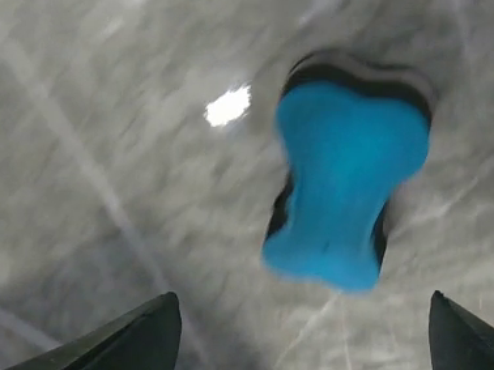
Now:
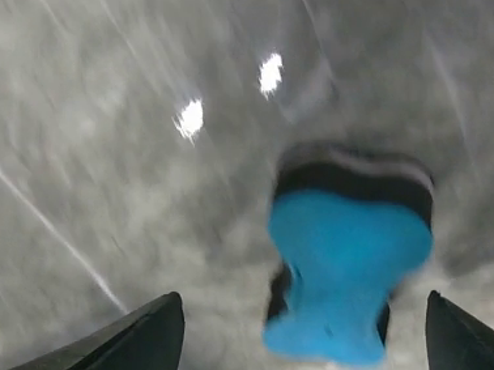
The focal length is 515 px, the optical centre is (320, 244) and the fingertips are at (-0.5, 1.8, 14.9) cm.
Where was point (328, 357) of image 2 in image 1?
[324, 281]
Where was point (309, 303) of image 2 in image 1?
[309, 215]
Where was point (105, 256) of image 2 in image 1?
[117, 172]
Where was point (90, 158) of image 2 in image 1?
[112, 63]
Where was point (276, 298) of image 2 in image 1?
[277, 213]
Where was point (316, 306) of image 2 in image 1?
[316, 218]
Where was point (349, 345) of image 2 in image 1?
[345, 265]
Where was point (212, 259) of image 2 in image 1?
[220, 176]
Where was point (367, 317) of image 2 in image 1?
[364, 229]
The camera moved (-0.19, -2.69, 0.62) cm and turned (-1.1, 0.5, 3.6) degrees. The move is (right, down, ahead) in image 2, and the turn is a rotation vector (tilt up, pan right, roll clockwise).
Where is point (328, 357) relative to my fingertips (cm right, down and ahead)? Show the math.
In image 1: (324, 281)
Lens distortion: small
Corrected for the turn = (324, 281) rotated by (1.1, -0.5, -3.6) degrees = (322, 271)
Shift in y = 271 - 357 = -86 px
Pixels from centre = 271 - 244 = 27 px
Depth = (focal length * move down - pixels from centre * move ahead) / shift = (515 * (-2.69) - 27 * 0.62) / (-86) = (-1385.35 - 16.74) / (-86) = -1402.09 / (-86) = 16.3 cm
Right of the camera = (x - centre x) * depth / focal length = (328 - 320) * 16.3 / 515 = 0.3 cm
Down from the camera = (y - centre y) * depth / focal length = (357 - 244) * 16.3 / 515 = 3.6 cm
Offset = (right, down, depth) - fingertips = (0.3, 3.6, 16.3) - (-0.5, 1.8, 14.9) = (0.8, 1.8, 1.4) cm
Would the fingertips close on that exact spot? no
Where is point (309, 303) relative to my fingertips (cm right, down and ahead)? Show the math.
In image 1: (309, 215)
Lens distortion: small
Corrected for the turn = (309, 215) rotated by (1.1, -0.5, -3.6) degrees = (302, 206)
Shift in y = 206 - 303 = -97 px
Pixels from centre = 206 - 244 = -38 px
Depth = (focal length * move down - pixels from centre * move ahead) / shift = (515 * (-2.69) - (-38) * 0.62) / (-97) = (-1385.35 - (-23.56)) / (-97) = -1361.79 / (-97) = 14.0 cm
Right of the camera = (x - centre x) * depth / focal length = (309 - 320) * 14.0 / 515 = -0.3 cm
Down from the camera = (y - centre y) * depth / focal length = (303 - 244) * 14.0 / 515 = 1.6 cm
Offset = (right, down, depth) - fingertips = (-0.3, 1.6, 14.0) - (-0.5, 1.8, 14.9) = (0.2, -0.2, -0.9) cm
Would the fingertips close on that exact spot? yes
